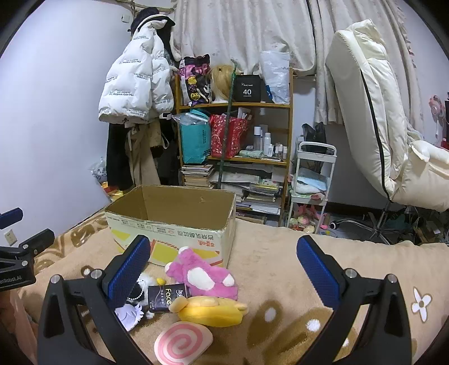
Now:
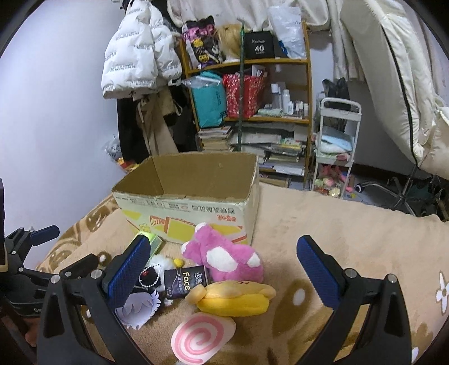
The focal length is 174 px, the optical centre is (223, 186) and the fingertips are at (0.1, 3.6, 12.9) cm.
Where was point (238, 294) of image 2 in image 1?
[216, 304]
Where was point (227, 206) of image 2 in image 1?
[208, 233]
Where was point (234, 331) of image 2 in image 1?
[212, 340]
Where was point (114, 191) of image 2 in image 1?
[107, 211]
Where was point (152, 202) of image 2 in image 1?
[142, 225]
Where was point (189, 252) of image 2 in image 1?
[173, 270]
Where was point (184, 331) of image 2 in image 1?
[166, 338]
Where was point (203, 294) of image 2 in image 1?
[185, 303]
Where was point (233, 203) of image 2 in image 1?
[213, 230]
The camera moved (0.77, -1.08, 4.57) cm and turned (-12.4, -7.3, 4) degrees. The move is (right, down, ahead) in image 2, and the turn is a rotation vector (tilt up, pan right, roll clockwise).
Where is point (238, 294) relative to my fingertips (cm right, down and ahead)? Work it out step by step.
Match in image 1: (216, 304)
Lens distortion: too large to triangulate
Depth by eye: about 15.1 cm
Right of the camera: about 1.5 cm
Down from the camera: about 11.0 cm
Offset = (right, down, depth) - fingertips = (1.5, 11.0, 15.1) - (0.1, 3.6, 12.9) = (1.4, 7.4, 2.2) cm
Between the fingers? no
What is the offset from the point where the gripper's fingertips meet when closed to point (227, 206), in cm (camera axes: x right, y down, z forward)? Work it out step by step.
Match in image 1: (208, 233)
Lens distortion: too large to triangulate
Depth by eye: about 21.0 cm
Right of the camera = (x - centre x) * depth / focal length = (227 - 223) * 21.0 / 174 = 0.5 cm
Down from the camera = (y - centre y) * depth / focal length = (206 - 186) * 21.0 / 174 = 2.4 cm
Offset = (right, down, depth) - fingertips = (0.5, 2.4, 21.0) - (0.1, 3.6, 12.9) = (0.4, -1.2, 8.1) cm
Between the fingers? no
